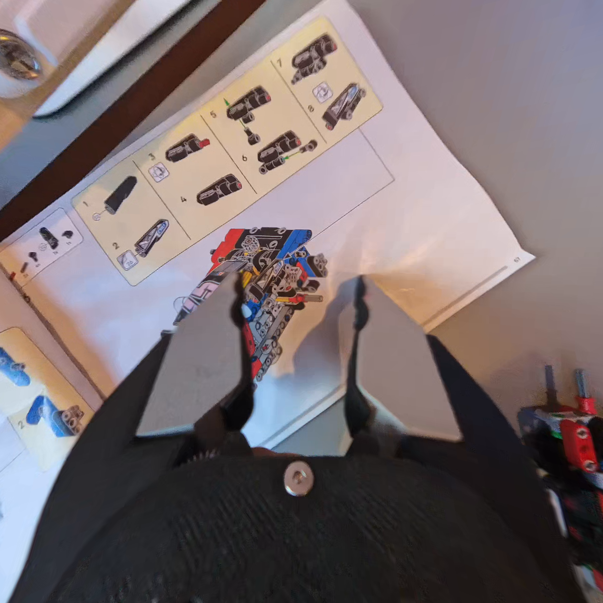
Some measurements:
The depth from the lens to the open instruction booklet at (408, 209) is 15.3cm.
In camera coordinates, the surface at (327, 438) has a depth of 15.3cm.
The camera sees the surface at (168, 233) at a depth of 15.0cm.
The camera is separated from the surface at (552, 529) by 4.7cm.
